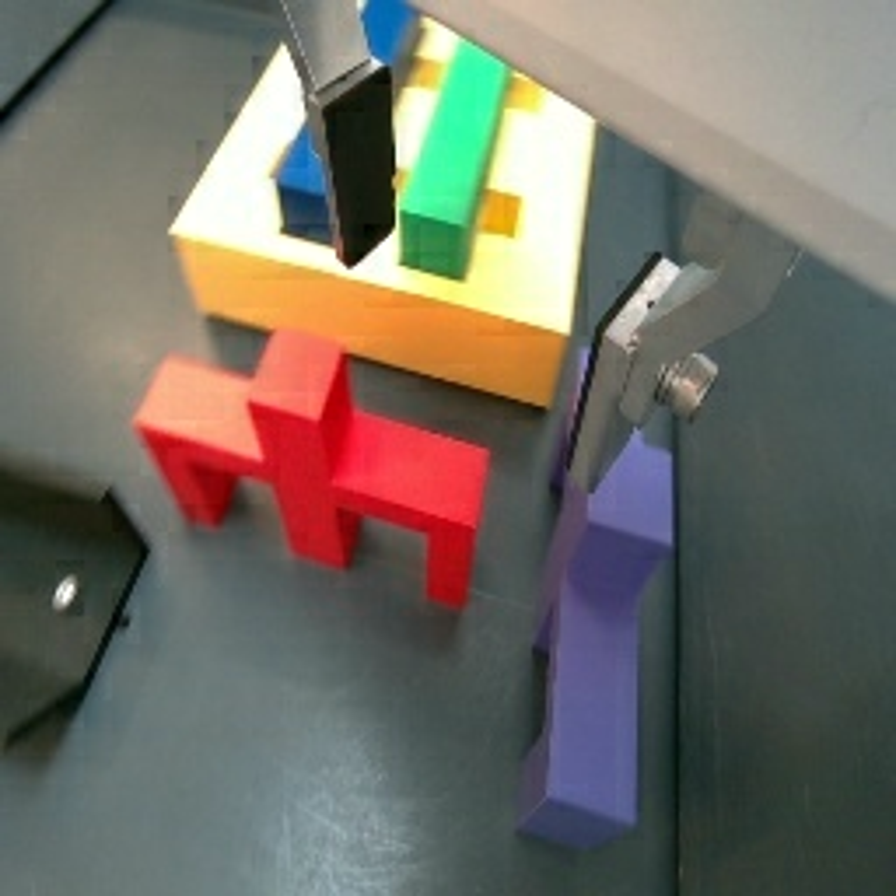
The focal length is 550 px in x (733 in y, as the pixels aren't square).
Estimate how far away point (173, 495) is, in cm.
27.9
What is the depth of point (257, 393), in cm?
20.8
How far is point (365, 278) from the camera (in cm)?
30.2
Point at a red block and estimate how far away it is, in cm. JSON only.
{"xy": [295, 428], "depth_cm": 21.1}
